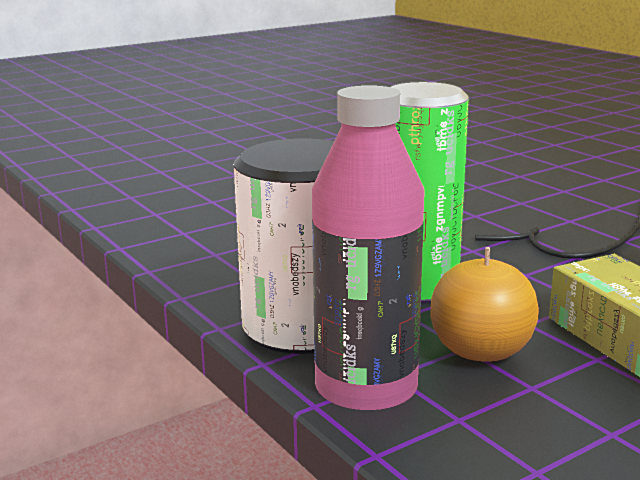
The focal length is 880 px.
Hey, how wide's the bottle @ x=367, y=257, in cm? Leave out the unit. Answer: 5.4
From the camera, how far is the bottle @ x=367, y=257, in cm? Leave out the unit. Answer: 42.0
